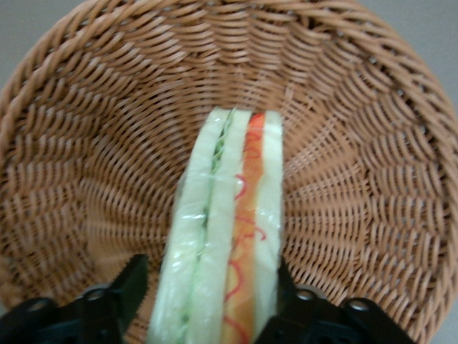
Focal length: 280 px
gripper cam: up or down to line up with the sandwich seen at [225, 236]? Format: JSON

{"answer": "up"}

what sideways move puts the gripper in line with the sandwich seen at [225, 236] in cm? Format: JSON Count right as positive.

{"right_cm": 1.0}

